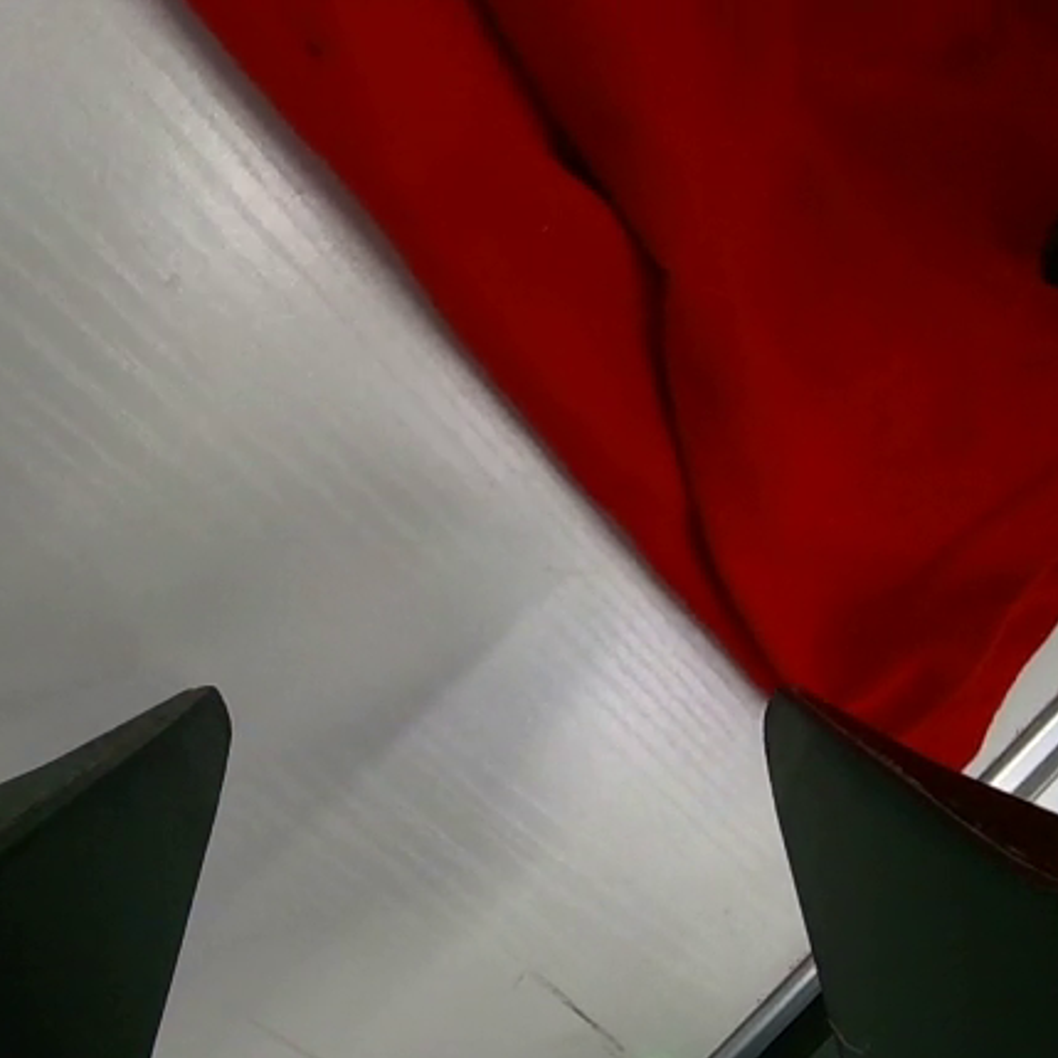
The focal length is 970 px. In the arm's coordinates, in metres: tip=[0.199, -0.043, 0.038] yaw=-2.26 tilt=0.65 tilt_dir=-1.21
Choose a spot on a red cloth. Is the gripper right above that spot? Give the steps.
Red cloth: pixel (726, 228)
Going straight down, the gripper lands at: (435, 642)
Gap right in the picture ≈ 0.050 m
Gap up in the picture ≈ 0.070 m
Picture right, in the arm's axes = (cos(yaw), sin(yaw)) = (cos(-2.26), sin(-2.26)) = (-0.636, -0.772)
Picture up, in the arm's axes = (-sin(yaw), cos(yaw)) = (0.772, -0.636)
Move = gap right × picture right + gap up × picture up = 0.050 × (-0.636, -0.772) + 0.070 × (0.772, -0.636) = (0.022, -0.083) m
Target = tip + move = (0.199, -0.043) + (0.022, -0.083) = (0.221, -0.126) m
Distance to move = √(0.022² + (-0.083)²) = 0.086 m
Lined up (within 0.02 m)? 0.086 ≥ 0.02, so no
